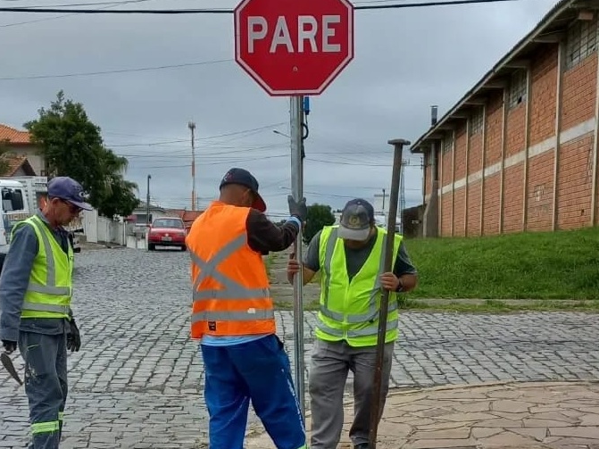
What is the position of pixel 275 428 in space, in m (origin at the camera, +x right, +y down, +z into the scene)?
(-0.13, 1.10, 3.95)

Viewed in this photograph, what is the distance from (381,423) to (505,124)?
22698mm

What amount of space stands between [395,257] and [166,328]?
606cm

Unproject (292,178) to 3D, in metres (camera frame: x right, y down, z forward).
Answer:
(-0.05, -0.28, 4.46)

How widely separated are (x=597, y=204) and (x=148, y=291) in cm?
1071

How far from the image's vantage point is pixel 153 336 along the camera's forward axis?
30.7 feet

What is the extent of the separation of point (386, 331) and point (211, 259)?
1.26m

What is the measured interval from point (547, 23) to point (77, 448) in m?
17.6

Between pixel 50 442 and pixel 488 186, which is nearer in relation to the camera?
pixel 50 442

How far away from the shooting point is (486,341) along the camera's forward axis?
9.31 meters

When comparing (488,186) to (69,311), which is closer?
(69,311)

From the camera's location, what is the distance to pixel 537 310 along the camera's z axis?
12140 millimetres

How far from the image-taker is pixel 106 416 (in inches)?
231

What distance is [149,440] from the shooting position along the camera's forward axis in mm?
5306

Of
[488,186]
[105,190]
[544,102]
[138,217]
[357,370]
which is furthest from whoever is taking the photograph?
[138,217]

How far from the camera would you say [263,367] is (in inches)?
152

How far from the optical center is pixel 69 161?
3931 cm

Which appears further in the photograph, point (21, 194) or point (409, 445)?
point (21, 194)

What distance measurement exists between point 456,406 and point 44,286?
132 inches

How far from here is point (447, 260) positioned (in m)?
17.5

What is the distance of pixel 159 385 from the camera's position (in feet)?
22.7

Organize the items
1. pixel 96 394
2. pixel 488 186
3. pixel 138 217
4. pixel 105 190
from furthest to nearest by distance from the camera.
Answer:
1. pixel 138 217
2. pixel 105 190
3. pixel 488 186
4. pixel 96 394

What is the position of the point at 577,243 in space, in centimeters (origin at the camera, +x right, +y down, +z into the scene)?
(570, 38, 1548)
